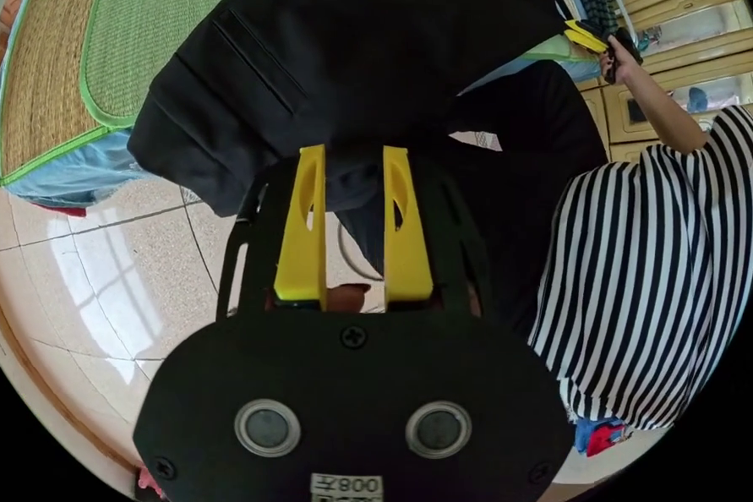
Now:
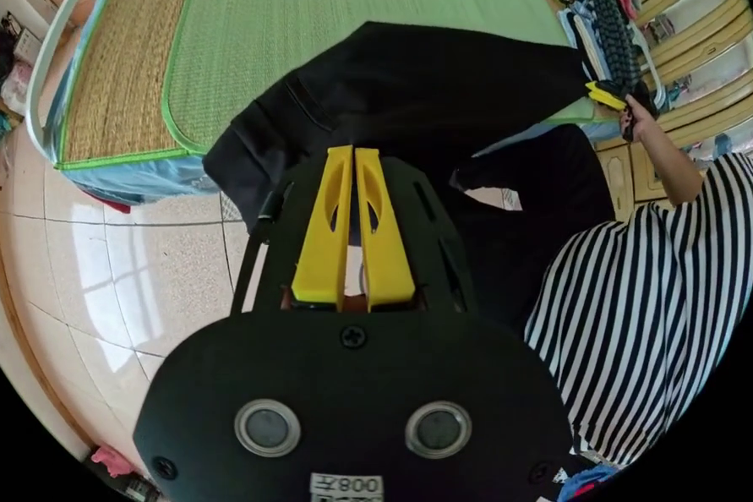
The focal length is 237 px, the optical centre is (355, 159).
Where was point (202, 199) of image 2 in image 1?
[158, 185]
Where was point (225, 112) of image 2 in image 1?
[144, 73]
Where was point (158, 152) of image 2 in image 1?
[80, 137]
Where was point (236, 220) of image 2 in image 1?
[197, 202]
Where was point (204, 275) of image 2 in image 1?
[178, 267]
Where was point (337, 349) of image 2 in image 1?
on the gripper
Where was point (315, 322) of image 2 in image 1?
on the gripper
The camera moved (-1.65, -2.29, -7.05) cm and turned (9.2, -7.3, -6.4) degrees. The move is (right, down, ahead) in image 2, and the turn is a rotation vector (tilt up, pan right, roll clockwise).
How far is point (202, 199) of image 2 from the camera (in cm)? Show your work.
Match in image 1: (158, 185)
Lens distortion: too large to triangulate
Estimated depth ≈ 78.3 cm
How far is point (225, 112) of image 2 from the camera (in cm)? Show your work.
Match in image 1: (144, 73)
Lens distortion: too large to triangulate
Estimated depth ≈ 32.4 cm
